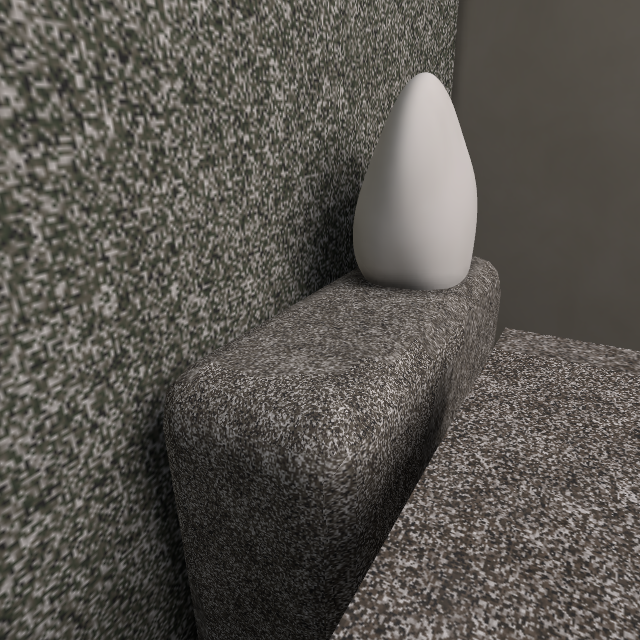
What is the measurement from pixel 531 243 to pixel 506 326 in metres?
0.351

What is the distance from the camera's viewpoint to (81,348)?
0.648 meters

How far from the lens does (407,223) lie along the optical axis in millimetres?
897

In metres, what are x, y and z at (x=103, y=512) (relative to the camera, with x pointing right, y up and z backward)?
(-0.322, -0.286, -0.729)

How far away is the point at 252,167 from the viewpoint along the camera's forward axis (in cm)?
88.8

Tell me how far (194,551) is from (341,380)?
0.364m

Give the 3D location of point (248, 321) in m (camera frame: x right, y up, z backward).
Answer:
(-0.140, -0.003, -0.959)

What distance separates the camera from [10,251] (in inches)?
21.58

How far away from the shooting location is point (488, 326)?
1.129m

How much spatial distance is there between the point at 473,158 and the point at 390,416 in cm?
148.2

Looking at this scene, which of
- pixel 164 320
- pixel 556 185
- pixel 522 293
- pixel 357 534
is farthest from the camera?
pixel 522 293

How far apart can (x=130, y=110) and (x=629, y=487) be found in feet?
2.349

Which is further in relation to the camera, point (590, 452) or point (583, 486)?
point (590, 452)

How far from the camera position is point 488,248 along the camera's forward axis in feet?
6.313

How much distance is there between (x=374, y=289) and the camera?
0.982 meters

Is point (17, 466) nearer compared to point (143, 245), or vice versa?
point (17, 466)

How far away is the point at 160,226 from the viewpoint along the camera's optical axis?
727 mm

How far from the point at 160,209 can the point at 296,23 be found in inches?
19.09

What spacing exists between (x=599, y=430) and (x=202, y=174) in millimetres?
654

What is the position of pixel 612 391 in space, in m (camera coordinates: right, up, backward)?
(0.362, -0.089, -0.607)

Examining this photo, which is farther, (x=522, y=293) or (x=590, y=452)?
(x=522, y=293)

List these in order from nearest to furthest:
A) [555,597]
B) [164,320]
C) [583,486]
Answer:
1. [555,597]
2. [583,486]
3. [164,320]

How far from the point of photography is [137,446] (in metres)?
0.765
